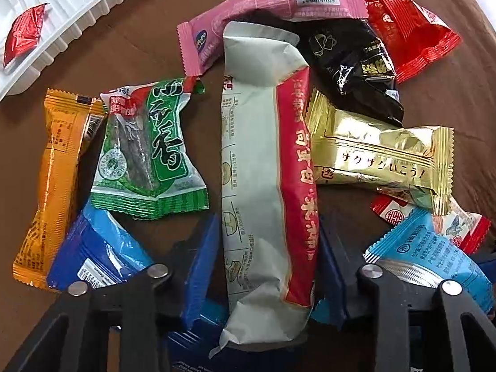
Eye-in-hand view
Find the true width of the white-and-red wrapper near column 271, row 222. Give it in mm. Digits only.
40
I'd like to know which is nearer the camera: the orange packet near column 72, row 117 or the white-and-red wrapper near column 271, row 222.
white-and-red wrapper
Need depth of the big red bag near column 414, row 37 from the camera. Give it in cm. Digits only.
15.6
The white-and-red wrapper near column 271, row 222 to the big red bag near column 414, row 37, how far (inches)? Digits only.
6.0
